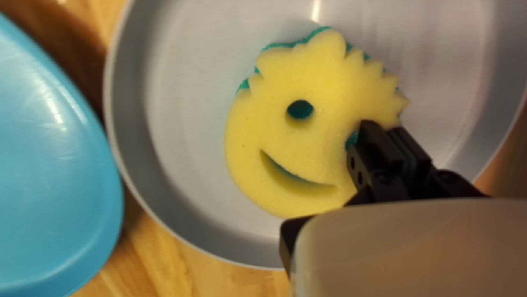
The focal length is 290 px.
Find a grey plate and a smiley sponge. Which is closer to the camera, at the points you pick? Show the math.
Grey plate: at (449, 42), depth ≈ 18.1 cm
Smiley sponge: at (319, 88), depth ≈ 14.4 cm
Compare the depths: 14.4 < 18.1
Answer: smiley sponge
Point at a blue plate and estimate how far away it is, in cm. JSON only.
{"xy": [61, 190], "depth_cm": 19.4}
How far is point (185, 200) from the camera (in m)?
0.209
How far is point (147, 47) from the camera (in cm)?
15.4
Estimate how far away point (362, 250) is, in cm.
6.7
